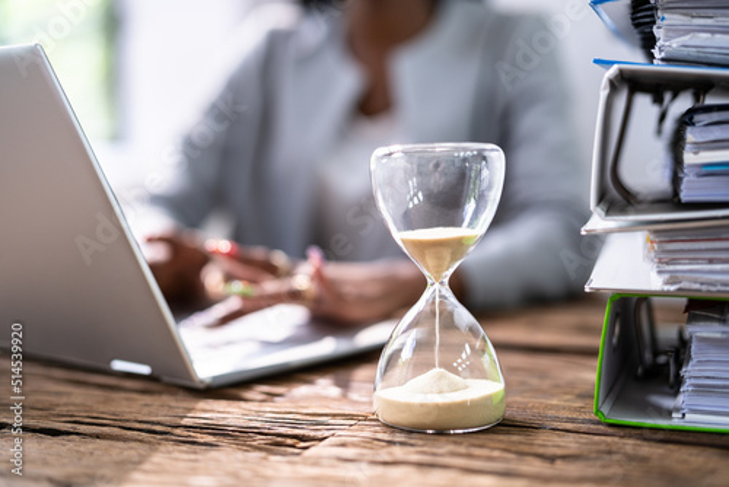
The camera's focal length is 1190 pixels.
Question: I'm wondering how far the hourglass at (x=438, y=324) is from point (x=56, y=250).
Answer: distance from point (x=56, y=250) to the hourglass at (x=438, y=324) is roughly 0.220 metres

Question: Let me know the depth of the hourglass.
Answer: In this image, the depth of the hourglass is roughly 0.630 metres.

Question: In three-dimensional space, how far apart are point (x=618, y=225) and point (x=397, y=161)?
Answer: The straight-line distance between point (x=618, y=225) and point (x=397, y=161) is 0.117 metres.

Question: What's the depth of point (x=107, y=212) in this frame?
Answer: From the lens, point (x=107, y=212) is about 0.630 metres away.

